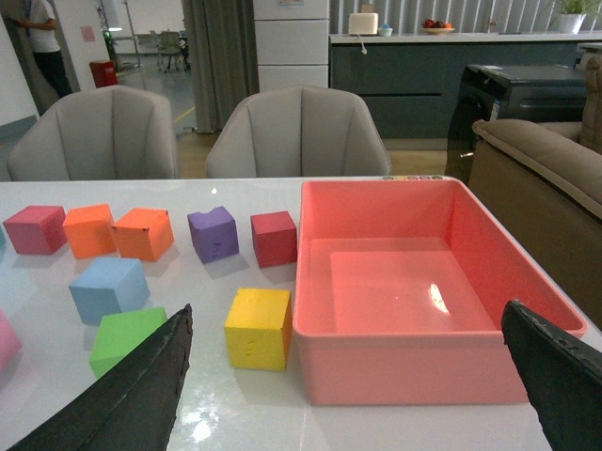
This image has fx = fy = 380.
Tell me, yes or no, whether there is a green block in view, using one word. Yes
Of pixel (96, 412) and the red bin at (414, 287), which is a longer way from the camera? The red bin at (414, 287), I'd say.
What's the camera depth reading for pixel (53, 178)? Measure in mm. About 1030 millimeters from the camera.
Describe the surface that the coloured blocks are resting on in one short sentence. The blocks are on a smooth, pale table.
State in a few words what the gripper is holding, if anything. Nothing, it is empty
